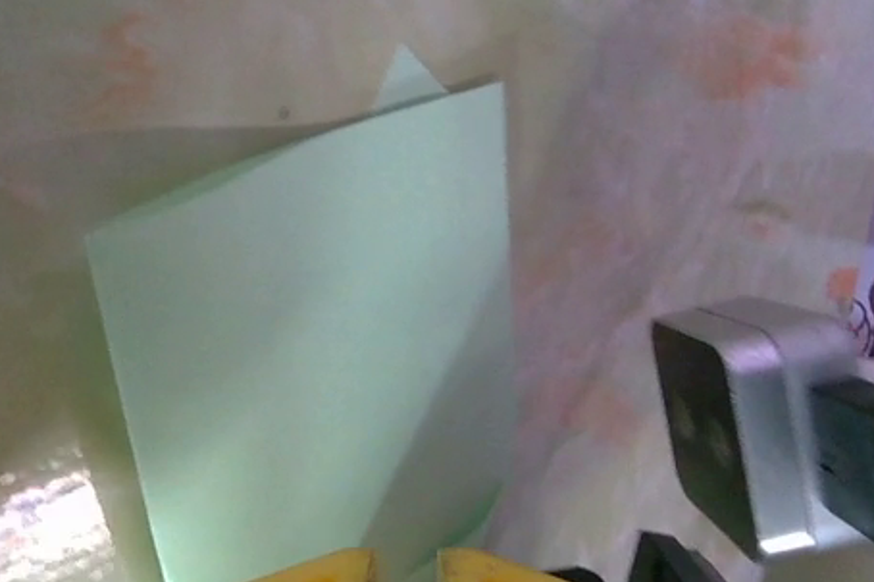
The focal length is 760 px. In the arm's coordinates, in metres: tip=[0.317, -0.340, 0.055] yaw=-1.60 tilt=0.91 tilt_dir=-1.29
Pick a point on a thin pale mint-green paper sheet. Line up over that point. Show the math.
Thin pale mint-green paper sheet: at (307, 305)
Going straight down, the gripper lands at: (212, 444)
Offset right in the picture ≈ 0.020 m
Offset up in the picture ≈ 0.019 m
Picture right, in the arm's axes = (cos(yaw), sin(yaw)) = (cos(-1.60), sin(-1.60)) = (-0.029, -1.000)
Picture up, in the arm's axes = (-sin(yaw), cos(yaw)) = (1.000, -0.029)
Move = offset right × picture right + offset up × picture up = 0.020 × (-0.029, -1.000) + 0.019 × (1.000, -0.029) = (0.018, -0.021) m
New position = tip + move = (0.317, -0.340) + (0.018, -0.021) = (0.335, -0.361) m
Length of the move = √(0.018² + (-0.021)²) = 0.028 m
Lined up before the move (within 0.02 m)? 0.028 ≥ 0.02, so no
